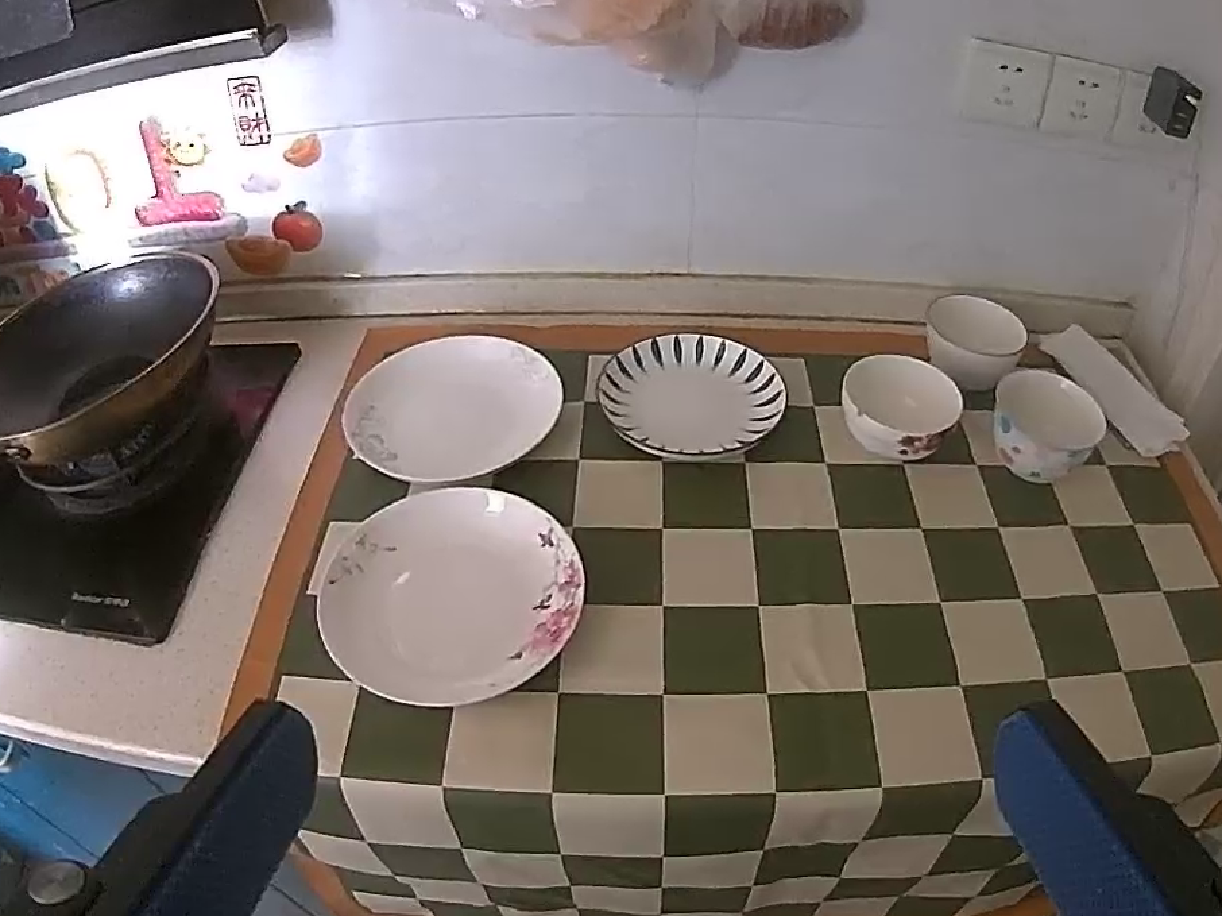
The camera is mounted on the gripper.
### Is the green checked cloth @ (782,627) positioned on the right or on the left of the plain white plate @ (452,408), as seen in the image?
Right.

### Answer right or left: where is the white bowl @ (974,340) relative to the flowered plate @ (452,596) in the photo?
Right.

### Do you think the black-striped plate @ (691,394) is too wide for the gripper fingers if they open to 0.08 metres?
Yes.

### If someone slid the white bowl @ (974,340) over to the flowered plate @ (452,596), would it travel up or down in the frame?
Down.

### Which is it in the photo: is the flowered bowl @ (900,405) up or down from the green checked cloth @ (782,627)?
Up.

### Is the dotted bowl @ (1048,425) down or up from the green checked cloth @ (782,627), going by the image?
Up.

